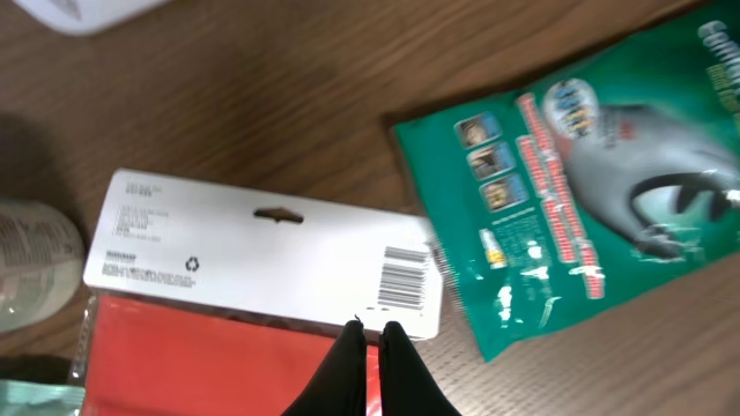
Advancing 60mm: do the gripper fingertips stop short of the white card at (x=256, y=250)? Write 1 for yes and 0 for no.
1
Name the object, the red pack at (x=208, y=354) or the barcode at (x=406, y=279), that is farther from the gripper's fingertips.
the red pack
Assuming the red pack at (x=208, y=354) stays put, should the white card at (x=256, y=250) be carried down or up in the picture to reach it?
down
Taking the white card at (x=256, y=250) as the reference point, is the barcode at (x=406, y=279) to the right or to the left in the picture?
right
